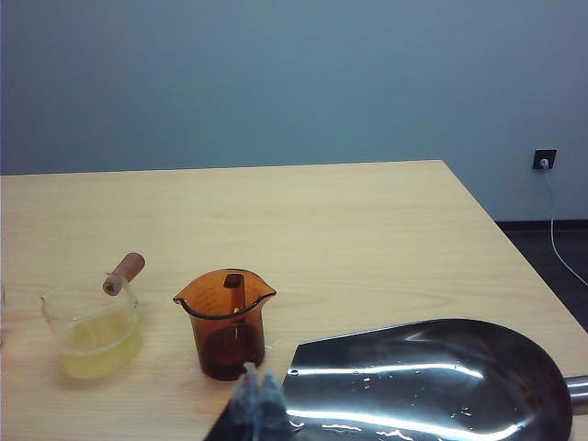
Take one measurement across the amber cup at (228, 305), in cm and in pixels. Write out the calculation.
Physical span ~ 7.4 cm
Opposite edges: (214, 270), (251, 361)
Apparent span = sqrt((251 - 214)**2 + (361 - 270)**2) = 98 px
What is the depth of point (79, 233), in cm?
52.6
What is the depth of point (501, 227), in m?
2.011
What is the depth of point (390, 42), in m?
1.611
